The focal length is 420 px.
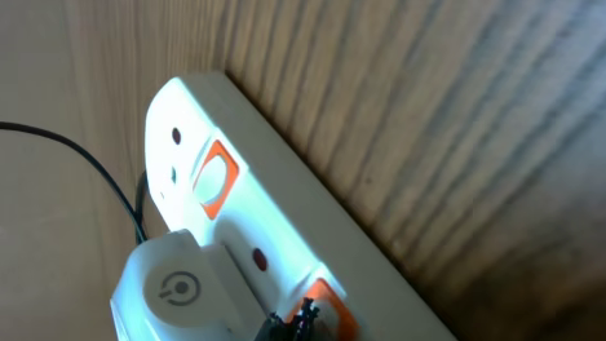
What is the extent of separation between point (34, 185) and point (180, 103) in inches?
16.30

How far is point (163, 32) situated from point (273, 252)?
5.33 inches

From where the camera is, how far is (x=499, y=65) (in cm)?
7.5

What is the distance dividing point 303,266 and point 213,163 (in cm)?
4.6

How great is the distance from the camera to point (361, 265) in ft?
0.345

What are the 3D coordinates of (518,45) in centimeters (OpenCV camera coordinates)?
(3.7, -2.1, 7.2)

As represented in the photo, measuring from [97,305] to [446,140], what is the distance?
2.481 ft

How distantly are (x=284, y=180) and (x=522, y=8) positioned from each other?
0.238ft

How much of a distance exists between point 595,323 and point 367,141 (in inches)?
2.36

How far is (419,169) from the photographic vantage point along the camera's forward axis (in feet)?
0.313

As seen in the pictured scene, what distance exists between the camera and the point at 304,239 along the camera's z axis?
0.107 m

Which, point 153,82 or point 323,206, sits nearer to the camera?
point 323,206

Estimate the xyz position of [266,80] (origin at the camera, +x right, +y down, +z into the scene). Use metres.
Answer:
(-0.012, -0.029, 0.138)

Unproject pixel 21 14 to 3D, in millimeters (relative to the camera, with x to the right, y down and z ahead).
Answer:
(-229, -126, 343)

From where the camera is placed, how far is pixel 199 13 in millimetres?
165

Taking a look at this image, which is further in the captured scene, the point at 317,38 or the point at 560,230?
the point at 317,38

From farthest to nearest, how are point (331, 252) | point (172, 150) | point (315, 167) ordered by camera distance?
point (172, 150) > point (315, 167) > point (331, 252)

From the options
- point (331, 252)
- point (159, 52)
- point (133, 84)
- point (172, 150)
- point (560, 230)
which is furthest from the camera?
point (133, 84)

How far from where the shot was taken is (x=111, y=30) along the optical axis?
26.8 cm

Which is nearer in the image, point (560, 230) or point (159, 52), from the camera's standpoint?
point (560, 230)

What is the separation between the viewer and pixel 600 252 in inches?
2.69

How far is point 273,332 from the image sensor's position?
8.1 centimetres

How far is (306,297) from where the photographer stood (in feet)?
0.340
